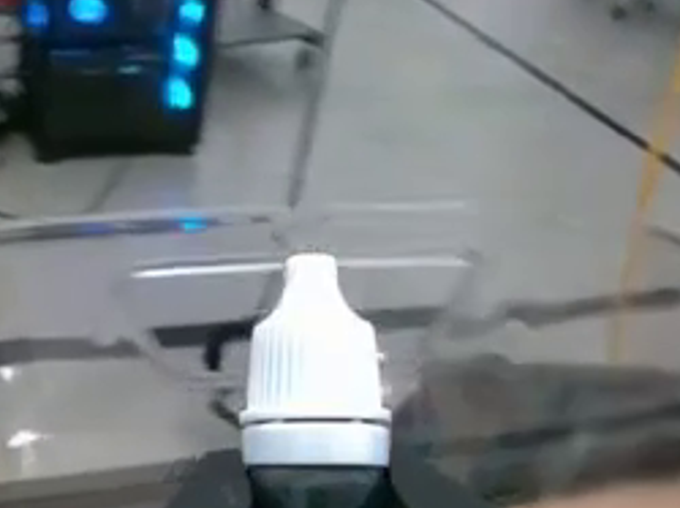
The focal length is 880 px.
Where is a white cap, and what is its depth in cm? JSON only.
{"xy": [316, 416], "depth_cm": 9.6}
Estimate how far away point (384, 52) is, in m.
3.192
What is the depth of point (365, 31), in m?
3.373
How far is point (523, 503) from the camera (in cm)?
26.4
